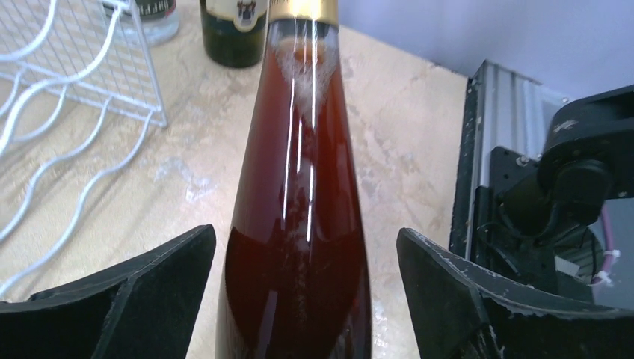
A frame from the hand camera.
Estimate the left/right move needed to align the gripper with the rack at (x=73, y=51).
Roughly 10.7 inches left.

What distance along the pointing axis separates the jaws from the rack?
Something like 10.5 inches.

How distant is the wine bottle at (x=294, y=301) from the gripper fingertips?
1.7 inches away.

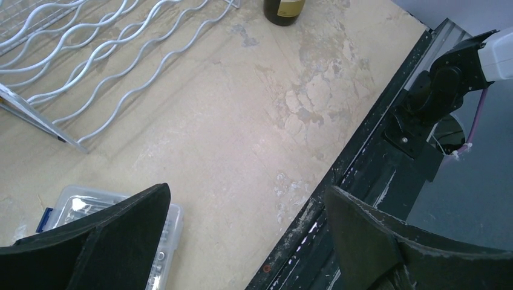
Estimate the left/right move needed to align the gripper with the dark bottle.
Roughly 2.1 inches right.

What distance along the pointing axis separates the jaws from the dark bottle?
Something like 16.8 inches.

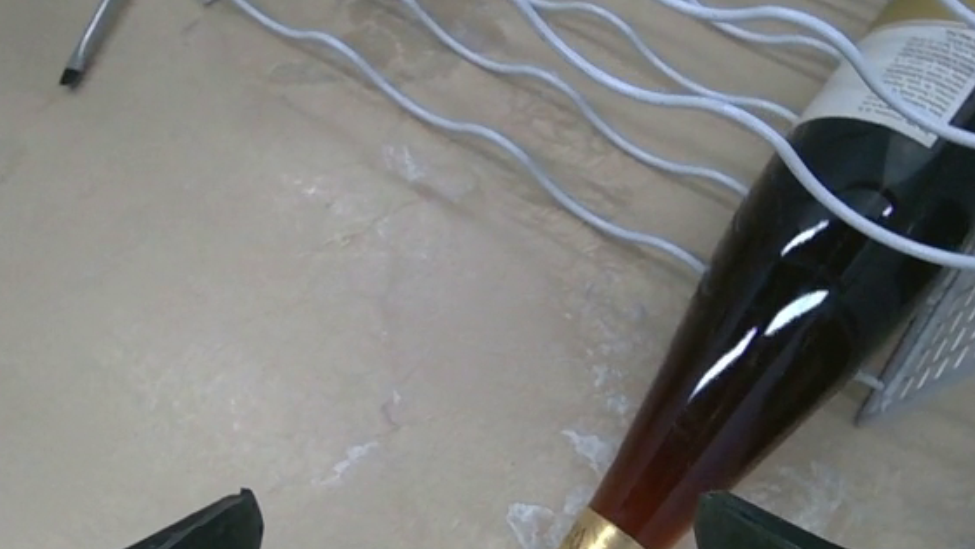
Estimate the left/right move needed to align the gripper with the wine bottle at (x=805, y=297).
Roughly 4.2 inches right.

What distance along the pointing axis separates the jaws from the wine bottle at (x=805, y=297)?
Something like 4.1 inches.

